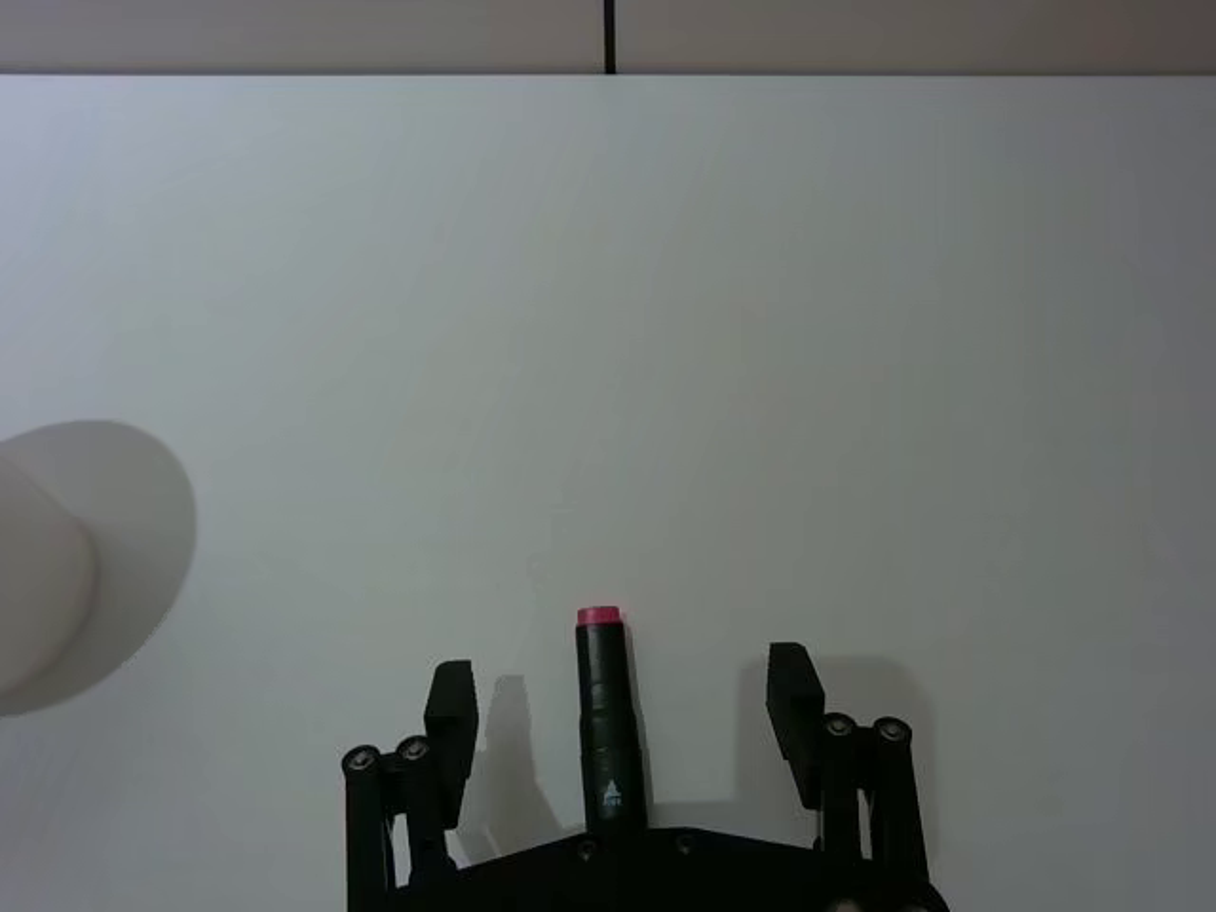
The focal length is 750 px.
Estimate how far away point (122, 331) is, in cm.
27.3
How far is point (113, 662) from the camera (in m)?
0.22
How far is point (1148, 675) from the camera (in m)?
0.22
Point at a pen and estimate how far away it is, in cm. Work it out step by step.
Position in the image: (605, 709)
Edges: (580, 729), (637, 725)
Size in pixels = sqrt((637 - 580)^2 + (729 - 725)^2) = 57 px
True size ≈ 1.5 cm
Depth = focal length * true size / size in pixels = 750 * 1.5 / 57 = 19.7 cm
